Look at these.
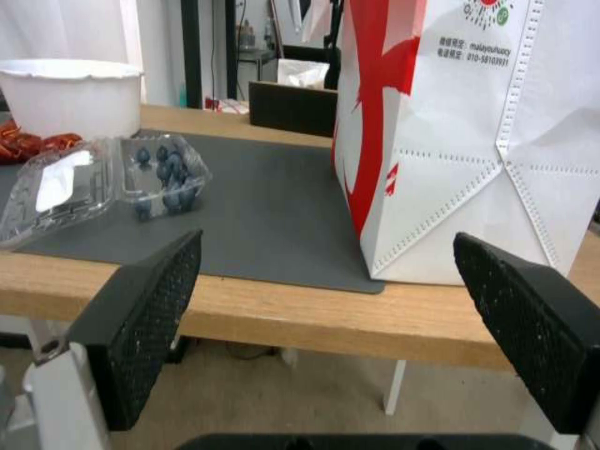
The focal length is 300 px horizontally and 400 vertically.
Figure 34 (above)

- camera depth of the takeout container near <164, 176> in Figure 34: 0.407 m
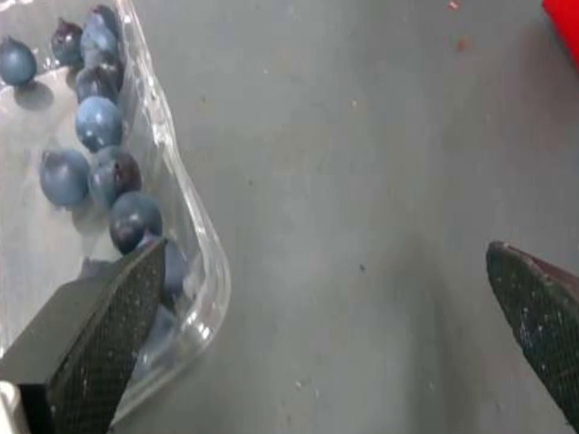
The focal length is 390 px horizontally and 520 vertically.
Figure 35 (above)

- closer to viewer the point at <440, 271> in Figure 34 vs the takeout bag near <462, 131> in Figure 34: the takeout bag near <462, 131> in Figure 34
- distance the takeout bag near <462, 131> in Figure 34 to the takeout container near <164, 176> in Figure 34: 0.355 m
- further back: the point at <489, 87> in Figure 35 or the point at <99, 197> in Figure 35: the point at <489, 87> in Figure 35
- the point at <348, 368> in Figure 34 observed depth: 1.247 m
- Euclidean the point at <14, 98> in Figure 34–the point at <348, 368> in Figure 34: 1.167 m
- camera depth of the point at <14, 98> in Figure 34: 0.467 m
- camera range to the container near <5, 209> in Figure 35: 0.171 m
